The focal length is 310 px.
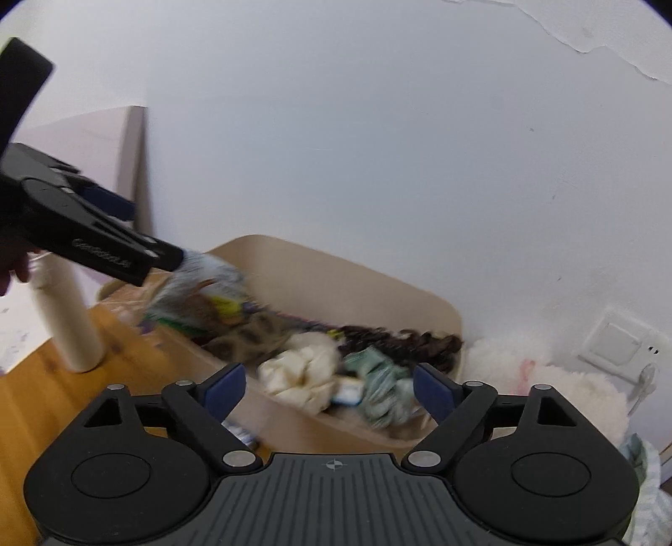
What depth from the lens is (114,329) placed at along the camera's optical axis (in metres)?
0.364

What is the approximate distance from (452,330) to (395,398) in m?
0.127

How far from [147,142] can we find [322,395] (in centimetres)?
55.0

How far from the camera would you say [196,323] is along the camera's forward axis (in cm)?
25.4

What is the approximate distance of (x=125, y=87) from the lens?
0.415m

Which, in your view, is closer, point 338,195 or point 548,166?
point 548,166

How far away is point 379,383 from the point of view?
23.7 centimetres

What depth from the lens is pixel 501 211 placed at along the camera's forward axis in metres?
0.290

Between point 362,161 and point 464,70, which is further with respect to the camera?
point 362,161

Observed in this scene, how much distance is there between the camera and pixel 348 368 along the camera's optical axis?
0.273 meters

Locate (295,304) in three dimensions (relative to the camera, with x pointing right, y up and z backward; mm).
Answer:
(-49, -18, -413)

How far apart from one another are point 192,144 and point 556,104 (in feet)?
1.653

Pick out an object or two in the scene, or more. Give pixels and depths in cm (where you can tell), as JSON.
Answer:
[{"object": "cream cylinder", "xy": [67, 319], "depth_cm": 26.4}, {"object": "wooden table", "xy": [42, 387]}, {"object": "bag", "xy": [202, 285], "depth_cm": 25.7}, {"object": "beige bin", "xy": [336, 277], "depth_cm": 36.9}, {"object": "wall socket", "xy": [622, 345]}, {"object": "white plush toy", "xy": [546, 378]}]

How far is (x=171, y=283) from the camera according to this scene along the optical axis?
0.252 m

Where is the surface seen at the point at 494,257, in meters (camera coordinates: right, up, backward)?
(0.182, 0.038, -0.314)

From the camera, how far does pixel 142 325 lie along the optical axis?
0.377 meters

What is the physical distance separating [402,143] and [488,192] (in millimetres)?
107

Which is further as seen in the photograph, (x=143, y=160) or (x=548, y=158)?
(x=143, y=160)
